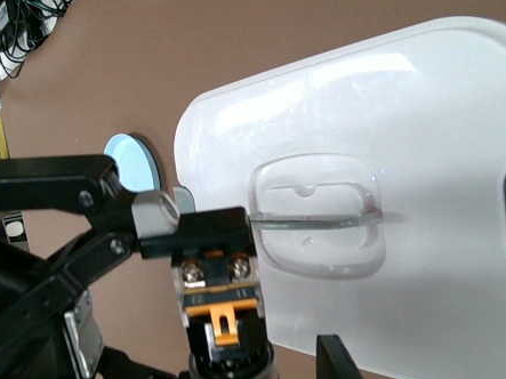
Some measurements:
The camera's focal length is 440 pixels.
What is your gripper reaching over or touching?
It is at the recessed middle of a large, glossy white object that looks like a lid.
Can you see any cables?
Yes, there is a tangle of dark cables in the upper left corner.
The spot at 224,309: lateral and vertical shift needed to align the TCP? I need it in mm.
Right 14 mm, up 17 mm
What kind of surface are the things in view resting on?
A plain brown surface
